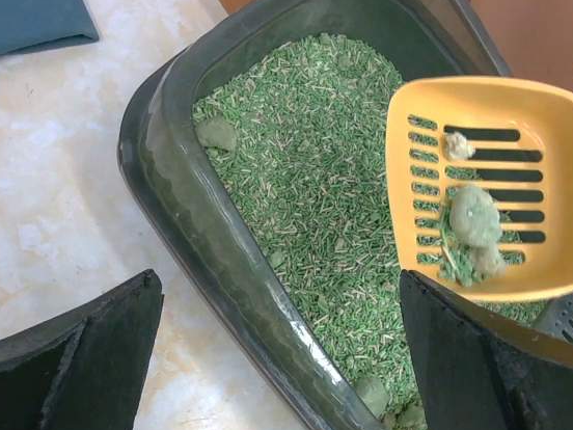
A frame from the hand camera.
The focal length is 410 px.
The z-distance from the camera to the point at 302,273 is 28.8 centimeters.
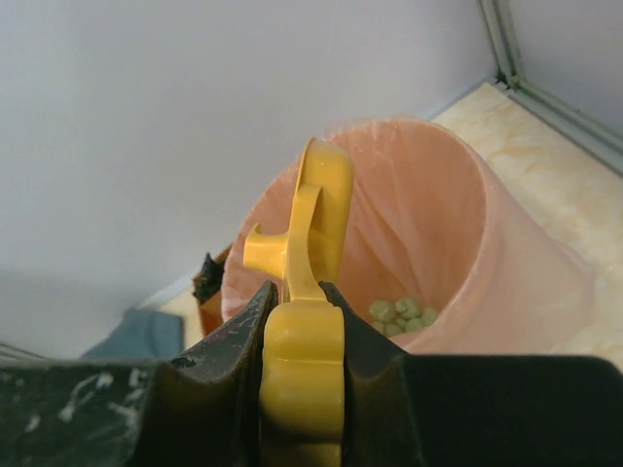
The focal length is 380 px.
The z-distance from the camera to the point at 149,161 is 64.4 centimeters.
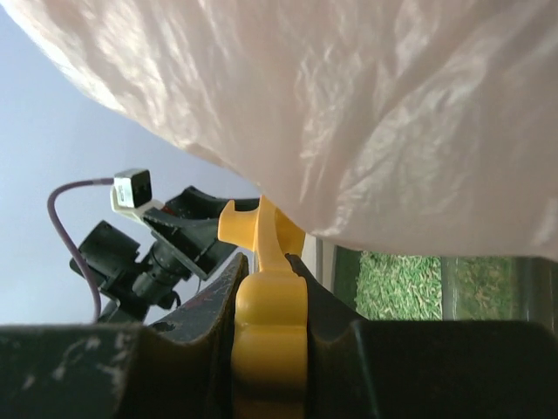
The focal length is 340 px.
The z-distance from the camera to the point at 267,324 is 8.1 centimeters.
